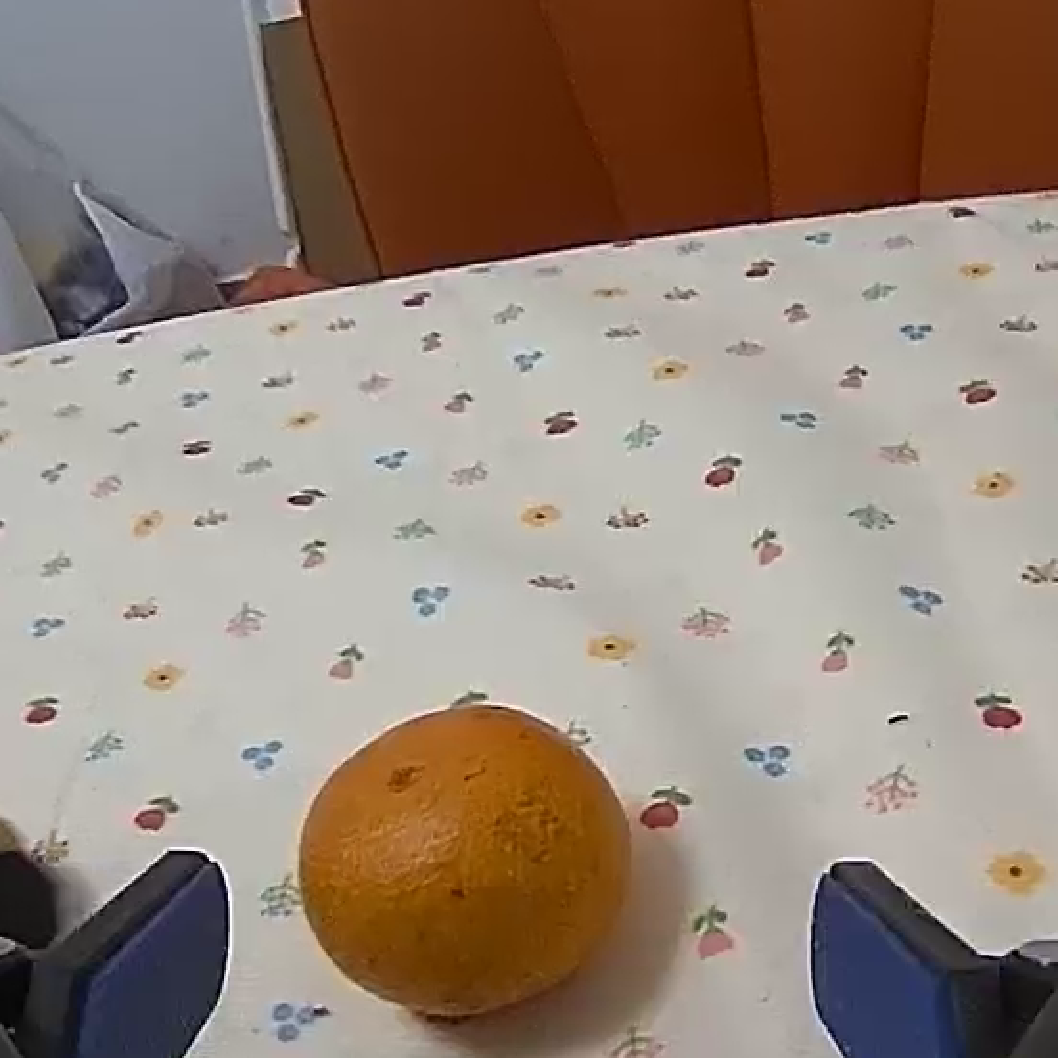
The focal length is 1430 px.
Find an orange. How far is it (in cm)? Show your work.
Pixel: (464, 855)
Endpoints: (332, 961), (600, 769)
Span in pixels = √((600 − 332)² + (961 − 769)²) = 330 px
True span ≈ 4.4 cm
Depth = focal length × true span / span in pixels = 1430 × 4.4 / 330 = 19.1 cm
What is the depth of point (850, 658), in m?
0.232
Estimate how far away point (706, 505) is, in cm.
27.3
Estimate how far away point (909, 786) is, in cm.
20.7
